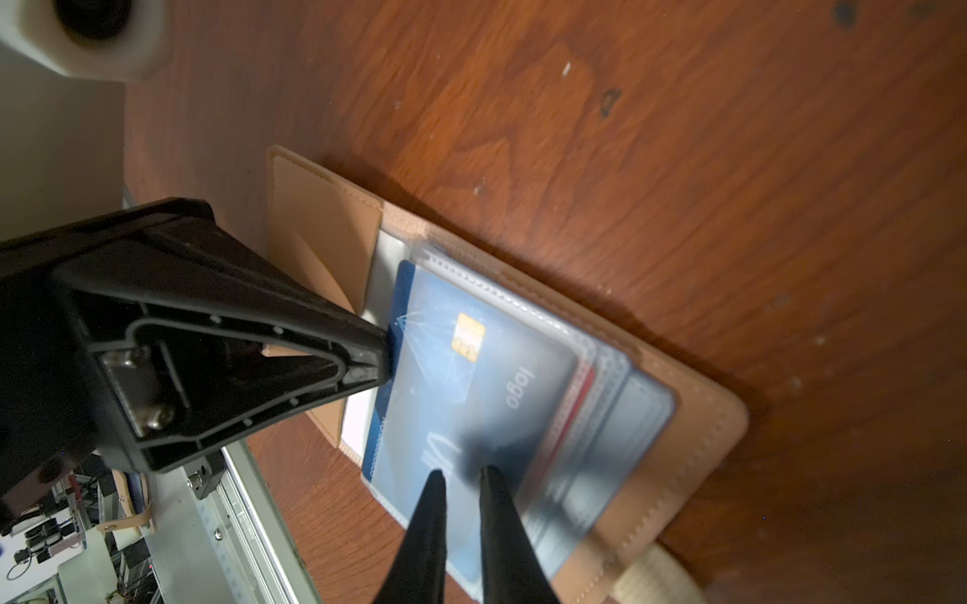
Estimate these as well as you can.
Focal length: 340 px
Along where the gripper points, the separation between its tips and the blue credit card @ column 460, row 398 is 19 millimetres.
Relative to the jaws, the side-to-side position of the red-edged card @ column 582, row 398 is 30 millimetres to the right.
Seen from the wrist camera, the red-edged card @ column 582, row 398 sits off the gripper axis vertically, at 28 millimetres up.
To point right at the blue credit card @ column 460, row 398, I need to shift 1 millimetre to the left and 13 millimetres up.
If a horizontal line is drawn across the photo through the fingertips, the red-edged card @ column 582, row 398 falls above it.
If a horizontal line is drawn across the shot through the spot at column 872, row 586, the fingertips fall above it.
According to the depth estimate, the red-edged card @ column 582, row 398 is 84 millimetres from the camera.
